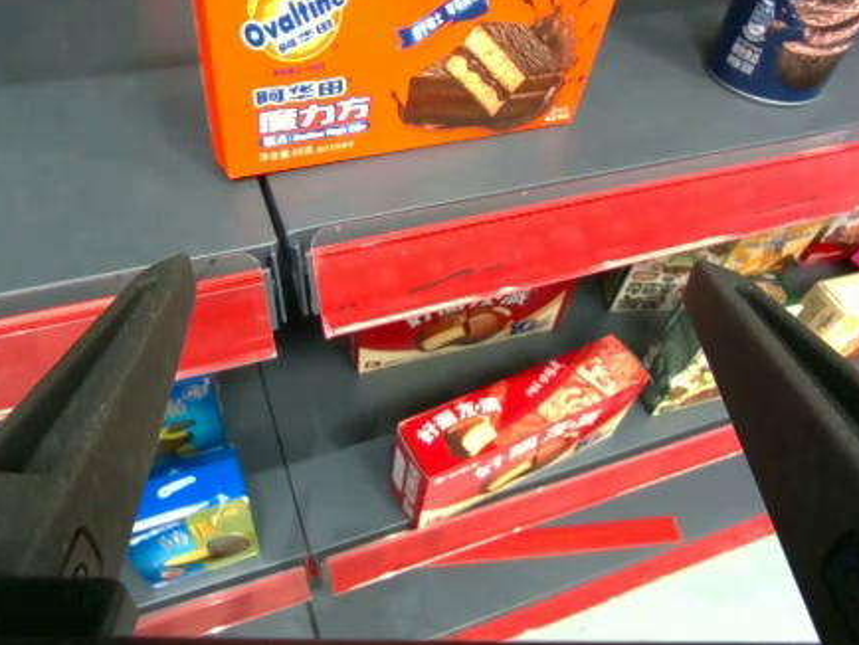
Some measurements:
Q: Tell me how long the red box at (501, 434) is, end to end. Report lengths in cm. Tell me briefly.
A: Measured end to end, the red box at (501, 434) is approximately 24.5 cm.
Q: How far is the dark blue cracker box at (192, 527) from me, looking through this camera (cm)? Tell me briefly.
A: The dark blue cracker box at (192, 527) sits 48.2 cm from the camera.
